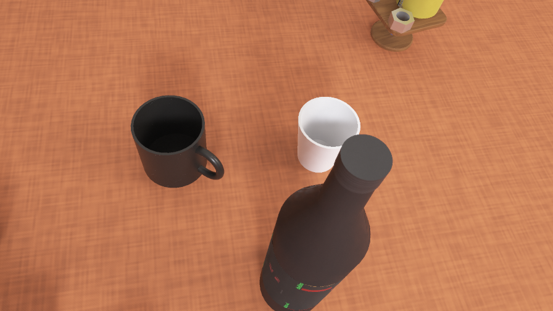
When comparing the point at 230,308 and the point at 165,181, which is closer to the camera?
the point at 230,308

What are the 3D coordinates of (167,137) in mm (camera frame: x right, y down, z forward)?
(-148, -25, 568)

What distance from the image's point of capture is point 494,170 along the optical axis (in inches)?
23.82

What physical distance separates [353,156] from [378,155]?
0.015 metres

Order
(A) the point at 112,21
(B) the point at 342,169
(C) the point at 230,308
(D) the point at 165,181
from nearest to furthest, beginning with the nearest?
(B) the point at 342,169 < (C) the point at 230,308 < (D) the point at 165,181 < (A) the point at 112,21

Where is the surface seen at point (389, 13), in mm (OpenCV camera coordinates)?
(176, -220, 647)

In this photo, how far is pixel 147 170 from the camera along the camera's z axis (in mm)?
517

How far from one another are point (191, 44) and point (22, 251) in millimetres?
374

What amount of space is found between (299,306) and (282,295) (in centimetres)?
2.9

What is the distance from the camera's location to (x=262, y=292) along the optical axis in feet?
1.549

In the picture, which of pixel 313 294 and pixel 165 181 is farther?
pixel 165 181

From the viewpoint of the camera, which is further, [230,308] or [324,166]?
[324,166]

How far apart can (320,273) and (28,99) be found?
491 millimetres

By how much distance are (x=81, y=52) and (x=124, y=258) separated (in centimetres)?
33.2

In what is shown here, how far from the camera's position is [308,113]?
0.539m

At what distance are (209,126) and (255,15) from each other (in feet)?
0.781

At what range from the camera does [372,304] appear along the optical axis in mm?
490

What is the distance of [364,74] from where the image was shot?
67.0 cm

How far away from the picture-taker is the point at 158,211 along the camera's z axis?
1.702 ft

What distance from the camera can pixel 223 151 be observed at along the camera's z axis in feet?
1.874

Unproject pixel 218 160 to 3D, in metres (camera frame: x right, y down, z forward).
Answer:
(-0.068, 0.006, 0.486)

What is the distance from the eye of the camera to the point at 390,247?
52.8 centimetres

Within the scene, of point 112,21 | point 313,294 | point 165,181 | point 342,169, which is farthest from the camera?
point 112,21
